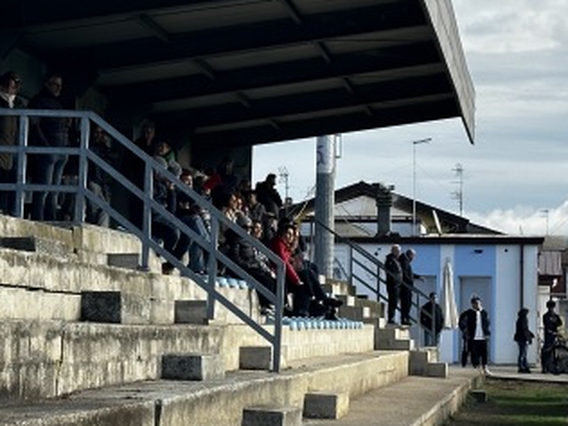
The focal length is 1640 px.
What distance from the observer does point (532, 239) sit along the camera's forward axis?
45.4 metres

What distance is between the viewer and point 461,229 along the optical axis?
7335 centimetres

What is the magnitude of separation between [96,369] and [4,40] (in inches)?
290

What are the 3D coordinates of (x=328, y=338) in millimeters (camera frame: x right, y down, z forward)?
(526, 1502, 19622)

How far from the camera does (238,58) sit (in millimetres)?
19474

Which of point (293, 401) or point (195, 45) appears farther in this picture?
point (195, 45)

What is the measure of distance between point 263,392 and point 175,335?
0.80 meters

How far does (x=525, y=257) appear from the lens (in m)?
45.6

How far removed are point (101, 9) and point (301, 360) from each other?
13.5 feet

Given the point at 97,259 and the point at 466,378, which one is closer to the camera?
the point at 97,259

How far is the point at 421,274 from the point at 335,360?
28065 mm

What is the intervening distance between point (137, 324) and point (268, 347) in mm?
2363

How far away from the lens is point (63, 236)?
1241cm

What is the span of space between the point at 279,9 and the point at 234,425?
25.4 feet

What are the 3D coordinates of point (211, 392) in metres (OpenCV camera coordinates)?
(-0.43, 1.07, 9.74)

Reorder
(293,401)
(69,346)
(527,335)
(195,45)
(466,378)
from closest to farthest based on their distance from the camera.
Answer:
(69,346)
(293,401)
(195,45)
(466,378)
(527,335)

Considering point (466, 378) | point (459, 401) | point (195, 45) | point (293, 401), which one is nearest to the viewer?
point (293, 401)

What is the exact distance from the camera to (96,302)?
10399mm

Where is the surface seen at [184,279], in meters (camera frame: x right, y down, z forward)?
(-0.85, 0.57, 13.97)

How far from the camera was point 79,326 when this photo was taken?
904 cm

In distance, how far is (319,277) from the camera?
888 inches

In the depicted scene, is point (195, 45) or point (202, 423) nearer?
point (202, 423)

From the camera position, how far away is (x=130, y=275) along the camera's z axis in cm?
1216
